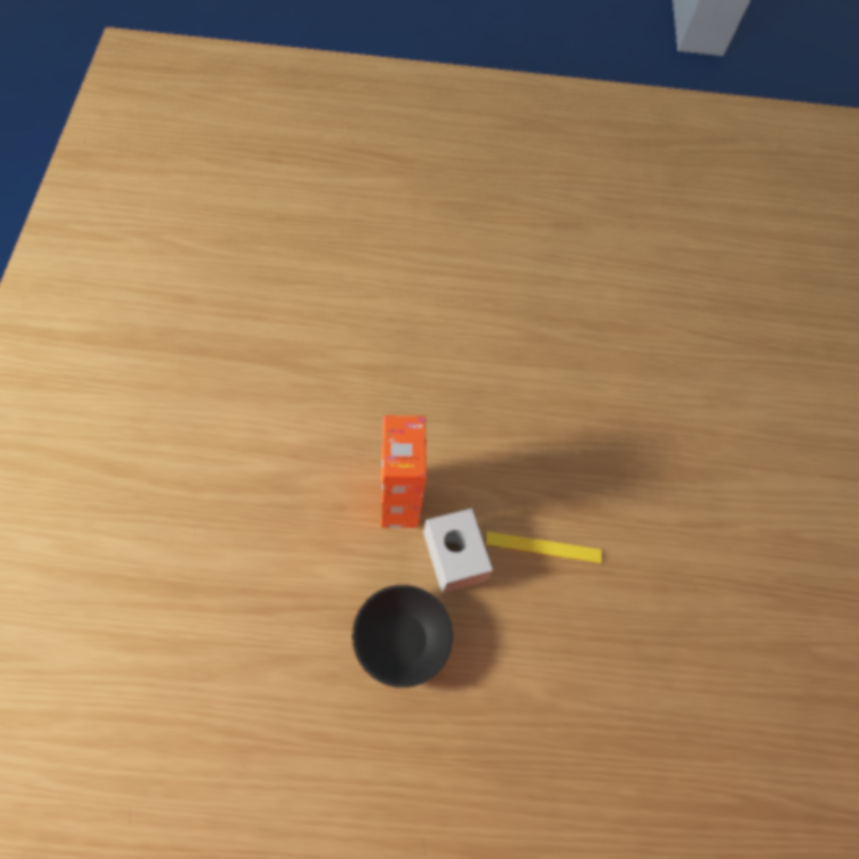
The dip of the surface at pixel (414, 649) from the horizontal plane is 2°.
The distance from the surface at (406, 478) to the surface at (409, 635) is 16cm.
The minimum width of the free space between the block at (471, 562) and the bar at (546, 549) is 1cm.
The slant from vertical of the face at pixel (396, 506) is 0°.
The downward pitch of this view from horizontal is 64°.
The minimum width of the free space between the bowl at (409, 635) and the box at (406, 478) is 6cm.
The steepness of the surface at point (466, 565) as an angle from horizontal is 0°.
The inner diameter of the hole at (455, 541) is 2cm.
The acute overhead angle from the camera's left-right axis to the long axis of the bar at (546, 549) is 8°.
